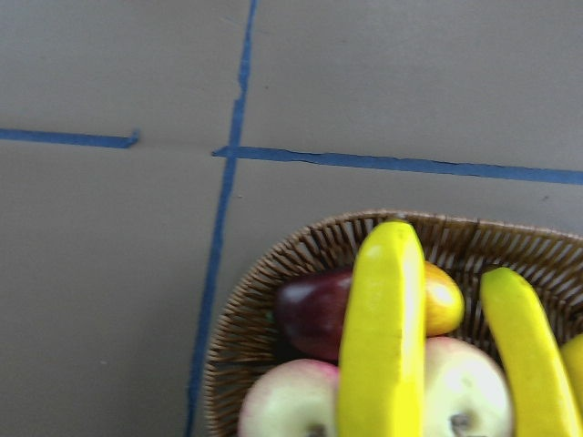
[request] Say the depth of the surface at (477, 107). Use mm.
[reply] In camera coordinates, the surface at (477, 107) has a depth of 326 mm.
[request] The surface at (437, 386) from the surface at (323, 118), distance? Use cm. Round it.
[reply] The distance of the surface at (437, 386) from the surface at (323, 118) is about 21 cm.
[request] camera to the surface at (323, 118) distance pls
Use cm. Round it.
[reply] From the viewpoint of this photo, the surface at (323, 118) is 34 cm away.
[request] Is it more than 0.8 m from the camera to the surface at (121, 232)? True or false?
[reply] False
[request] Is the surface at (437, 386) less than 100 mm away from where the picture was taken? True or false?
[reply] False
